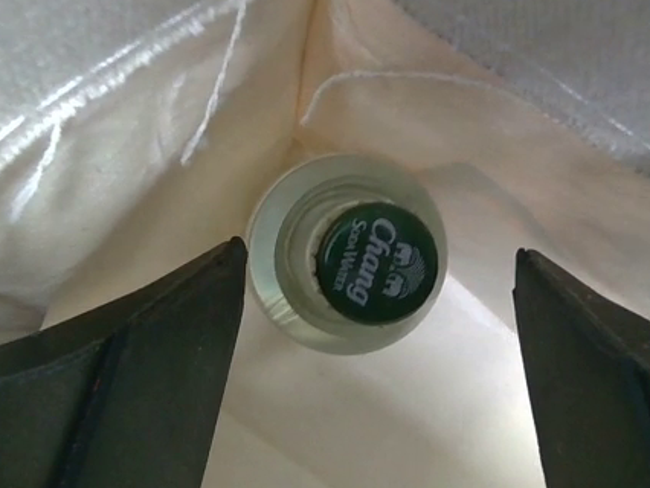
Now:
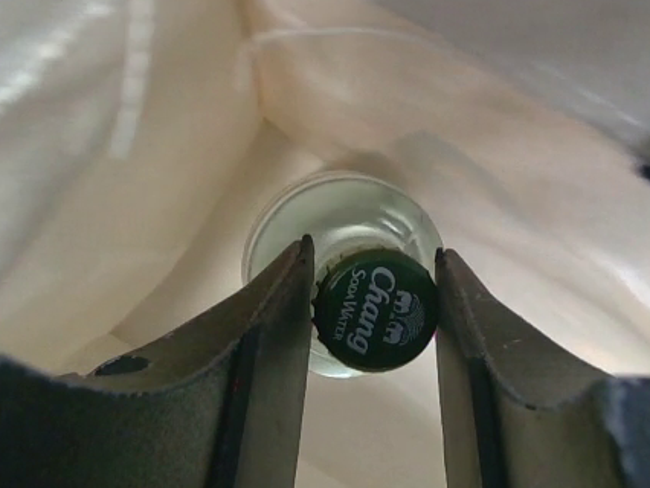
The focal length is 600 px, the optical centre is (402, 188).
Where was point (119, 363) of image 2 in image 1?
on the gripper
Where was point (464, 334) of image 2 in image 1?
on the gripper
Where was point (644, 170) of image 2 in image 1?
moved
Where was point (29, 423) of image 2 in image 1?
on the gripper
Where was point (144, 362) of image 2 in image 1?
on the gripper
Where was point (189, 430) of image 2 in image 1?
on the gripper
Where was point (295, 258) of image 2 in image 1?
on the gripper
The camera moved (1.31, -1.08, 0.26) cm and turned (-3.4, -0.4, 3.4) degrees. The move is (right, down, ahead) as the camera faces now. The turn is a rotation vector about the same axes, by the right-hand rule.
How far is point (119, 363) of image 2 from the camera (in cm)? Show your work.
In image 1: it moves with the camera, so can't triangulate
Depth ≈ 7.7 cm
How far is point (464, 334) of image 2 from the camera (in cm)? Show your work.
In image 1: it moves with the camera, so can't triangulate
Depth ≈ 9.1 cm
